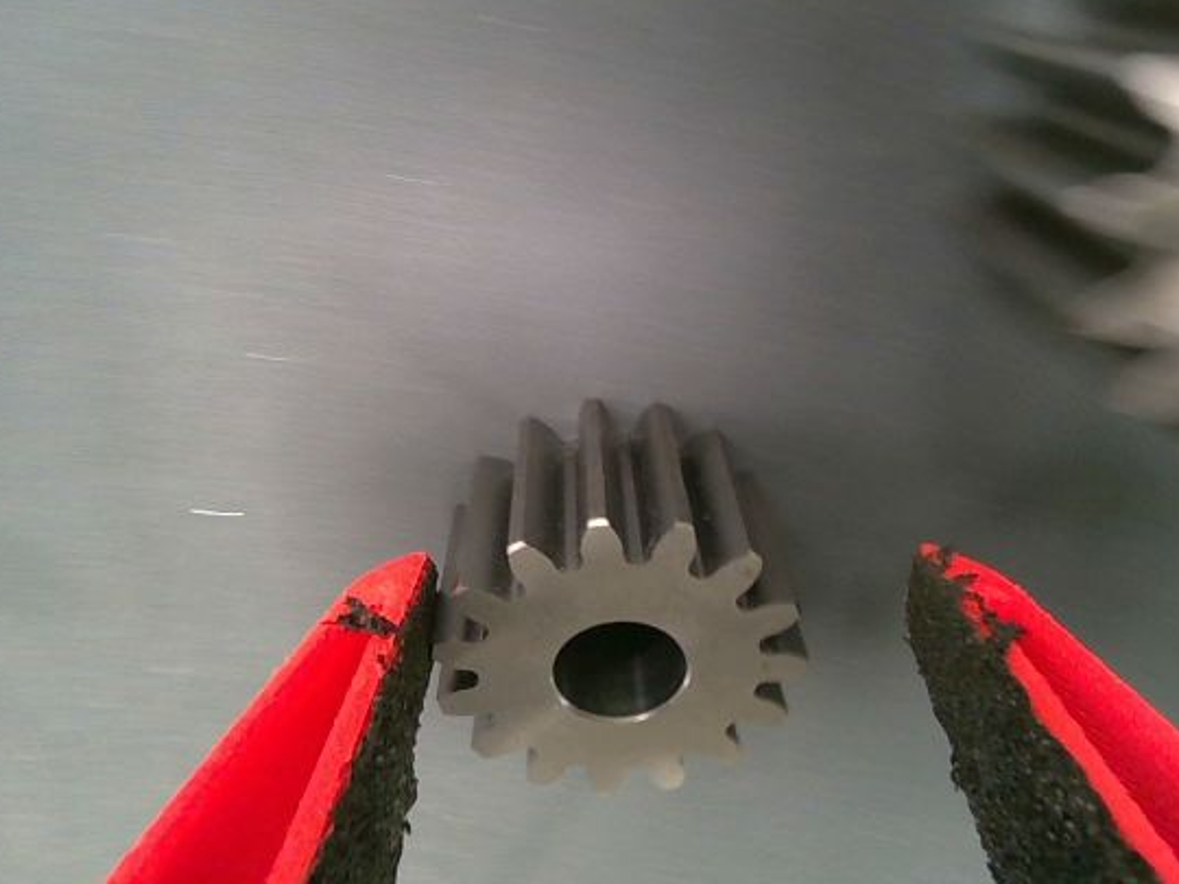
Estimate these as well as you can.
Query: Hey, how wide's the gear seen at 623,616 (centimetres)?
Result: 3.6
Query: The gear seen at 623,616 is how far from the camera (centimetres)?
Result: 8.4
